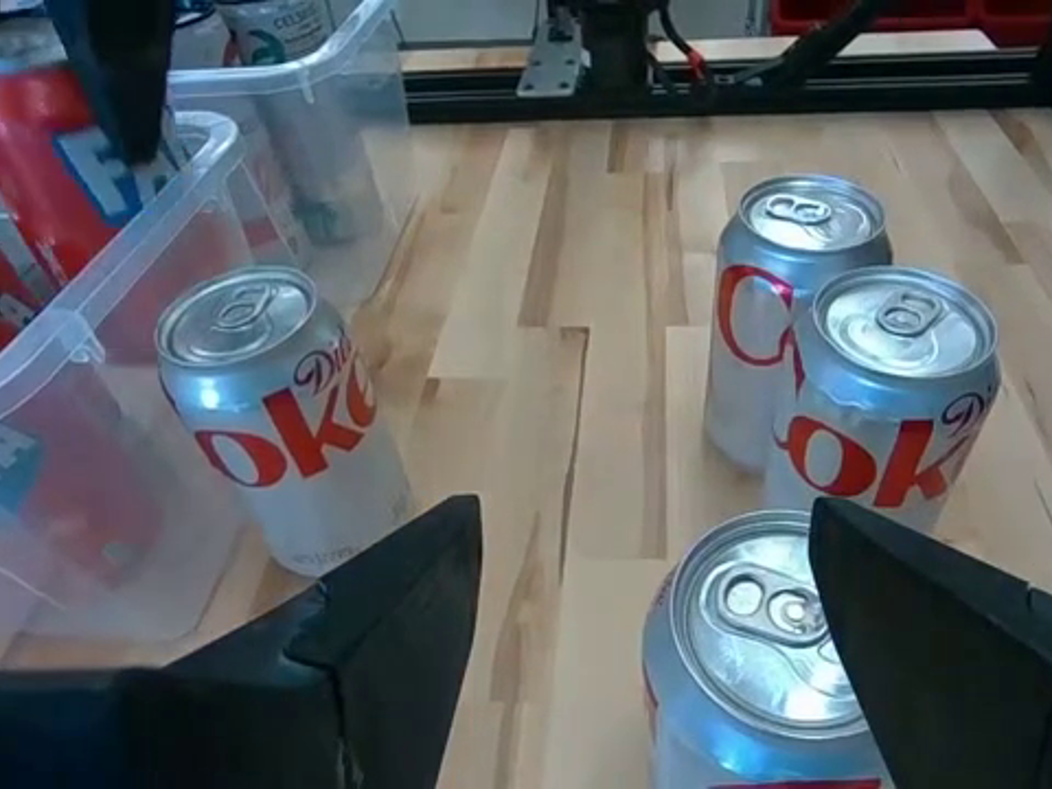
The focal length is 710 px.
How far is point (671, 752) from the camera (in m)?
0.159
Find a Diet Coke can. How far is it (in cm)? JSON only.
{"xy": [757, 719], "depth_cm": 13.7}
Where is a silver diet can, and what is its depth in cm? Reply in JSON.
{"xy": [268, 391], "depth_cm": 22.9}
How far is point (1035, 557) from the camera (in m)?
0.288
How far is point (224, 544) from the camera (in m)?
0.314
